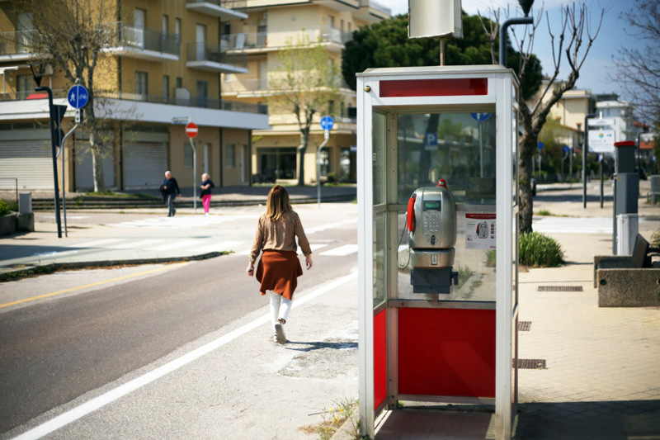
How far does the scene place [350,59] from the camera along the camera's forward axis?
5012 cm

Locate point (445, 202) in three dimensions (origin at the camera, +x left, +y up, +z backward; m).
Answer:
(-0.80, 0.12, -5.18)

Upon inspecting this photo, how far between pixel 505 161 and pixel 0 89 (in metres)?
43.9

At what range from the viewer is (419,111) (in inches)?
222

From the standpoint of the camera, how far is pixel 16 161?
41031mm

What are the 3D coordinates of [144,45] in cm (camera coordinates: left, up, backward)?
(1079, 1014, -4381)

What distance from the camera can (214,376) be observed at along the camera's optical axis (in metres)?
6.79

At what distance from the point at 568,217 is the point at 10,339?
72.9ft

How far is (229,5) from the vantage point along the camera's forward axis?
57938mm

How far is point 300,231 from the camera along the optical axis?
825 cm

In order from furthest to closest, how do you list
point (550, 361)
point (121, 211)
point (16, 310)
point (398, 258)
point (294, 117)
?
point (294, 117) → point (121, 211) → point (16, 310) → point (550, 361) → point (398, 258)

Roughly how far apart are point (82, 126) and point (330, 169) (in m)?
32.9

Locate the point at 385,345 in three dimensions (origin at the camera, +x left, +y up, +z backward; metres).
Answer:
(-0.41, -0.92, -5.51)

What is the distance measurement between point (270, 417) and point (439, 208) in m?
2.02

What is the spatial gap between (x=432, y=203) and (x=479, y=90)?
0.88 m

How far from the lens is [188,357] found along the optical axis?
24.6ft

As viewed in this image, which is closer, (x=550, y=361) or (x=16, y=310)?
(x=550, y=361)

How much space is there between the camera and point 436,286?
535 cm

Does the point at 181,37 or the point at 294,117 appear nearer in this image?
the point at 181,37

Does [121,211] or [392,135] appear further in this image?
[121,211]

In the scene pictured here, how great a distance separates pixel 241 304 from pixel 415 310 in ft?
17.5

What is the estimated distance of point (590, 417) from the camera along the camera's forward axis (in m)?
5.25

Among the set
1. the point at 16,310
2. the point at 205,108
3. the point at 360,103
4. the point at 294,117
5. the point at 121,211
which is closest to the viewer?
the point at 360,103
